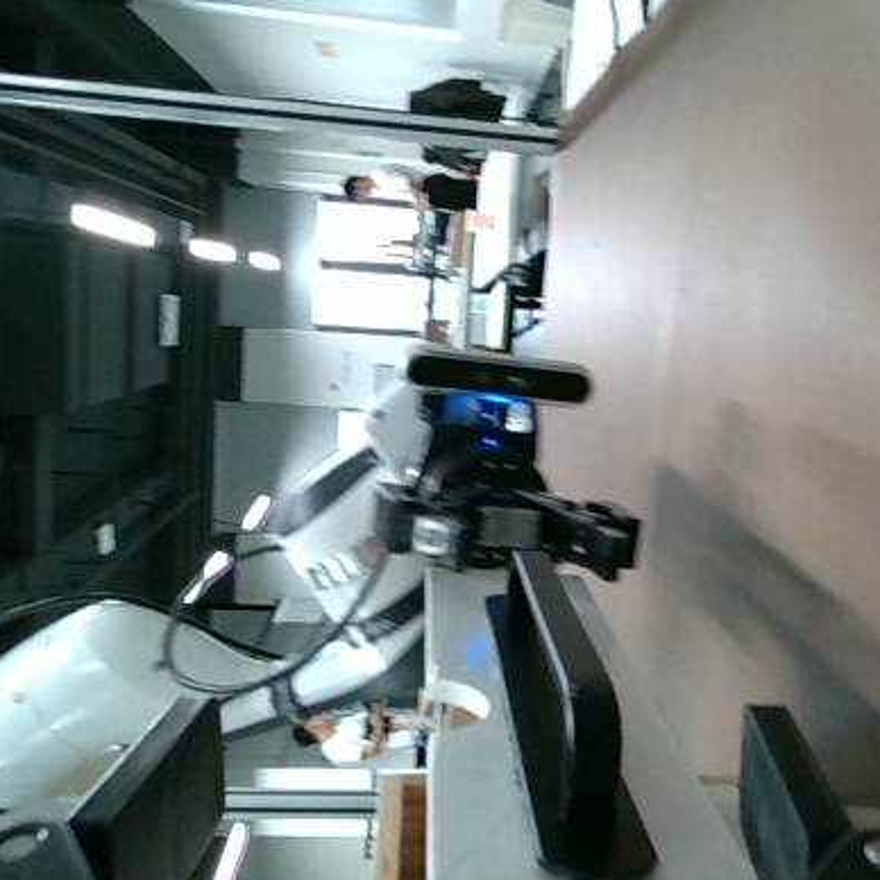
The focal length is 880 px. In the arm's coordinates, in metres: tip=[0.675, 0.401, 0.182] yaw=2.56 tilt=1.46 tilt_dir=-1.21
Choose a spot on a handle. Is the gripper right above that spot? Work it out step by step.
Handle: pixel (565, 738)
Where the gripper would land: right of the image
Offset right in the image ≈ -0.058 m
Offset up in the image ≈ 0.005 m
Image right, in the arm's axes = (cos(yaw), sin(yaw)) = (cos(2.56), sin(2.56)) = (-0.836, 0.549)
Image up, in the arm's axes = (-sin(yaw), cos(yaw)) = (-0.549, -0.836)
Move = offset right × image right + offset up × image up = -0.058 × (-0.836, 0.549) + 0.005 × (-0.549, -0.836) = (0.046, -0.036) m
Goal = tip + move = (0.675, 0.401) + (0.046, -0.036) = (0.721, 0.365) m
Distance to move = √(0.046² + (-0.036)²) = 0.058 m
Lined up (within 0.02 m)? 0.058 ≥ 0.02, so no
